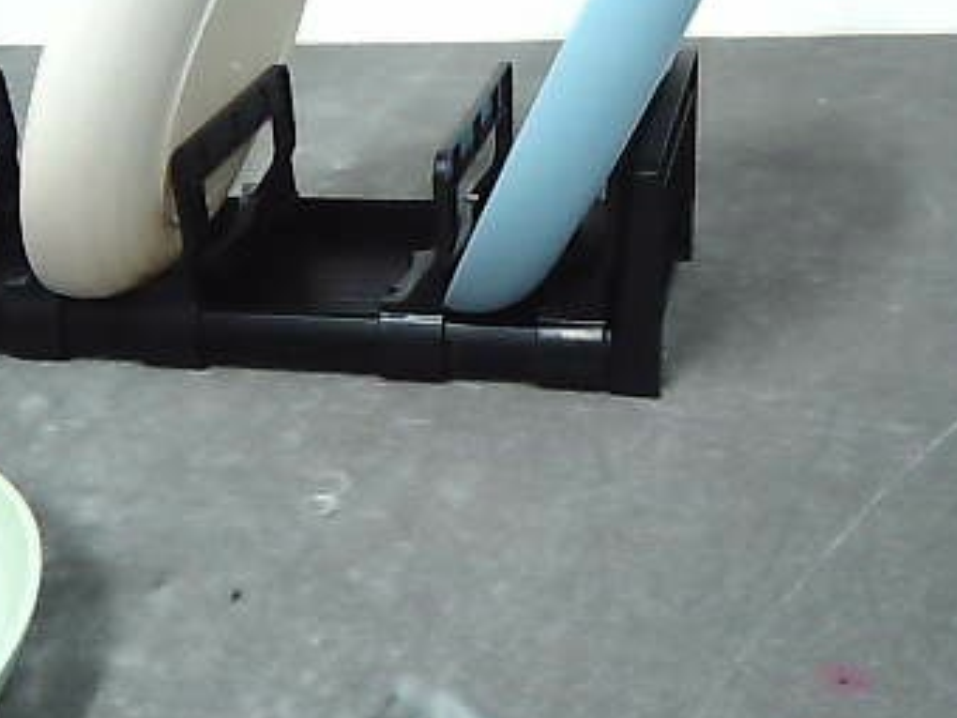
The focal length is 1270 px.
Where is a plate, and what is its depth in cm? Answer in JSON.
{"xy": [617, 52], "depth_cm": 33.2}
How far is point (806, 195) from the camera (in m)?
0.535
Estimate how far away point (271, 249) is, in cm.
51.9
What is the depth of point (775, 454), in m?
0.379
